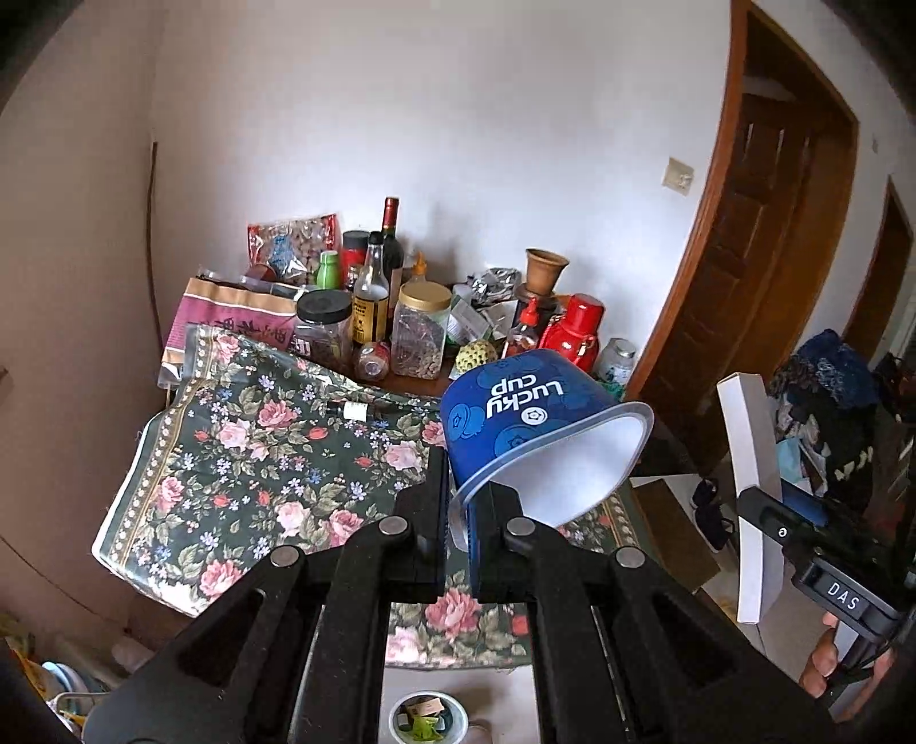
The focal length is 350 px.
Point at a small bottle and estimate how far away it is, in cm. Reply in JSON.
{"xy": [370, 290], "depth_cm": 62.4}
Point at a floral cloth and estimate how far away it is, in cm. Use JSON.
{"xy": [246, 469], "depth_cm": 40.7}
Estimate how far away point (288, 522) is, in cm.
36.3
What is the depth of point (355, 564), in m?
0.063
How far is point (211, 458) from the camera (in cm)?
40.1
